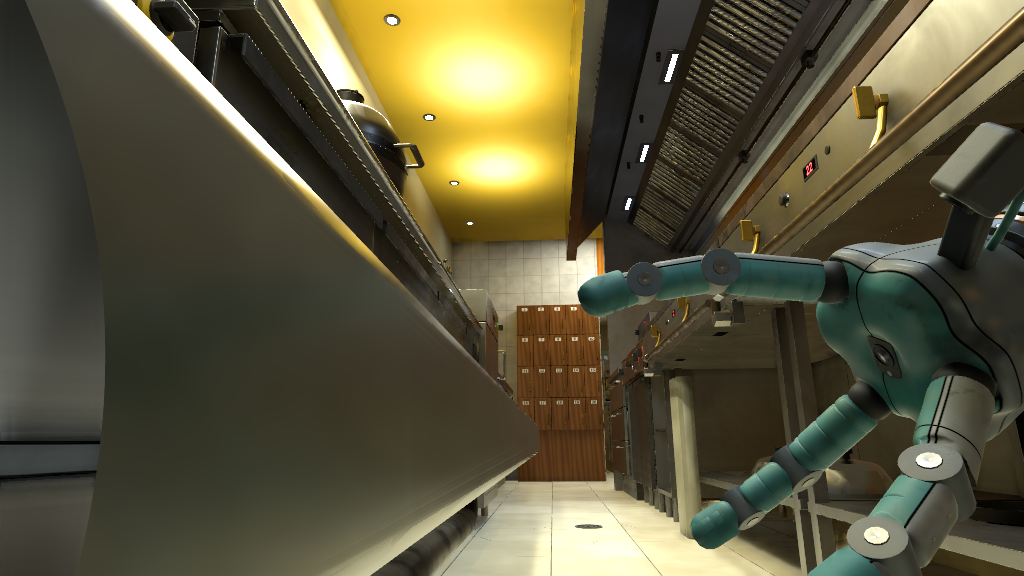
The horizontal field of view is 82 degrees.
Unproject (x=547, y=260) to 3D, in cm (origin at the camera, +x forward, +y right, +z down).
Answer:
(668.2, 40.1, -31.1)

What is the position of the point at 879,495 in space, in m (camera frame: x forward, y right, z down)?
(1.569, 0.976, 0.551)

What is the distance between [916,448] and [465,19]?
3410 millimetres

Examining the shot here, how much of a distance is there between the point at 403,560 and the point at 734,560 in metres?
2.10

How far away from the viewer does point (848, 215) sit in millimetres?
956

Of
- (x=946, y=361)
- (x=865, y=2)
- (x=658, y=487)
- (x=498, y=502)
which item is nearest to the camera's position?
(x=946, y=361)

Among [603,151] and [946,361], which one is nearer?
[946,361]

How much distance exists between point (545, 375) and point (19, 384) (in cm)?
614.8

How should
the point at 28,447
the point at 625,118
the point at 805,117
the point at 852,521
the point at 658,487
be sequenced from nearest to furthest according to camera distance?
the point at 28,447
the point at 852,521
the point at 805,117
the point at 658,487
the point at 625,118

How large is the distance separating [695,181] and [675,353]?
190.8 centimetres

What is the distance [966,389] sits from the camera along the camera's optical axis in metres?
0.21

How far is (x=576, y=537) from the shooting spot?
2.48 meters

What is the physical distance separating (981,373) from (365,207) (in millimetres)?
1043

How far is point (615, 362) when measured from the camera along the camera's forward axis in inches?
199.03

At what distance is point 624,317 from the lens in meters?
5.15

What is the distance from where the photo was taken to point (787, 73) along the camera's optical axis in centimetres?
271.7

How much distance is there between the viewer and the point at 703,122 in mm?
3376

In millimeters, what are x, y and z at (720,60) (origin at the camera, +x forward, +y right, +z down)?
(2960, 1044, -1139)

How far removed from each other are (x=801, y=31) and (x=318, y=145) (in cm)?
231.0

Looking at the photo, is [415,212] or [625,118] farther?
[415,212]

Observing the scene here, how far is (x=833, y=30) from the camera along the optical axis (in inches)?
97.01

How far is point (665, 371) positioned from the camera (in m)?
3.01

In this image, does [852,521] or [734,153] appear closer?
[852,521]
